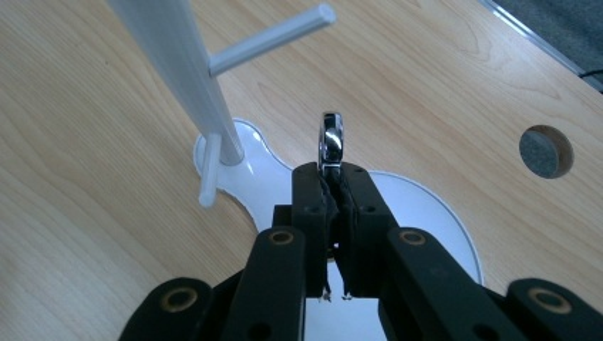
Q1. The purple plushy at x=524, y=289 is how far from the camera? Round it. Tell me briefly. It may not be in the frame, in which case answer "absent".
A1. absent

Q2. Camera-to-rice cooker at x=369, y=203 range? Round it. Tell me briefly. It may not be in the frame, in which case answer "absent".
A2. absent

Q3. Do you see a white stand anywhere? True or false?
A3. true

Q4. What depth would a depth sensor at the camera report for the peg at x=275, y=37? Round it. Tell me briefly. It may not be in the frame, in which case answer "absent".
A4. The depth of the peg at x=275, y=37 is 4 inches.

